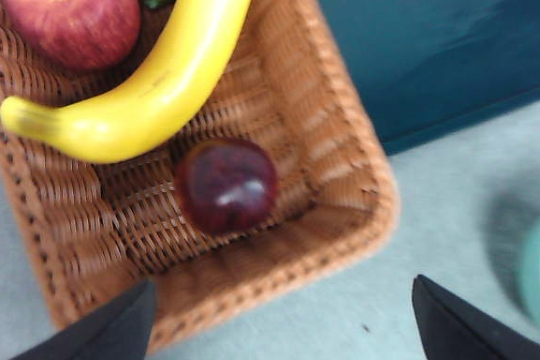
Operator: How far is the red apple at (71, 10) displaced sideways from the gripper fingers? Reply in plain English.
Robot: Roughly 11.4 cm to the left for the red apple at (71, 10).
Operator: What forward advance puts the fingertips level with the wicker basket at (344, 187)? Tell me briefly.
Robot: 14.8 cm in the pointing direction.
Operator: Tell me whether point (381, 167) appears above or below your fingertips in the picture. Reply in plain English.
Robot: Point (381, 167) appears above the fingertips in the picture.
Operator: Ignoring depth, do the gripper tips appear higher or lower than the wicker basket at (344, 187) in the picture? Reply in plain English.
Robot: The gripper tips are lower in the picture.
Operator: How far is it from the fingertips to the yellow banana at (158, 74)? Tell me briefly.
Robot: 17.7 cm, roughly.
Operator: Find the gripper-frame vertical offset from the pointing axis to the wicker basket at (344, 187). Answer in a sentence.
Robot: The gripper's vertical error to the wicker basket at (344, 187), expressed in its own frame, is 2.4 cm down.
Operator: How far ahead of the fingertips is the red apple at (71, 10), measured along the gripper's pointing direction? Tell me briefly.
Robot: 13.9 cm ahead.
